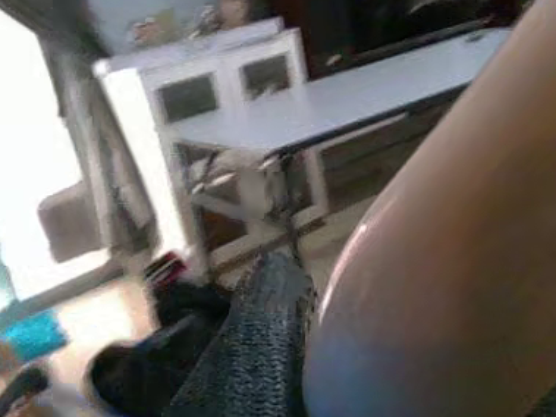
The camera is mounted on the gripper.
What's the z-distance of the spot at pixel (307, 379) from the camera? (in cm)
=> 6.2cm from the camera.
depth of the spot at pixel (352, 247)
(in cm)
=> Roughly 6.5cm.
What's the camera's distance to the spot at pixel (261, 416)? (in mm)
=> Roughly 54mm.
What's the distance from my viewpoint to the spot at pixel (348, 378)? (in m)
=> Roughly 0.060m.
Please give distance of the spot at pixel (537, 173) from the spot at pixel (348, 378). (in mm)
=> My estimate is 33mm.
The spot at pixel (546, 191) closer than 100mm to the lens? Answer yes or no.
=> Yes
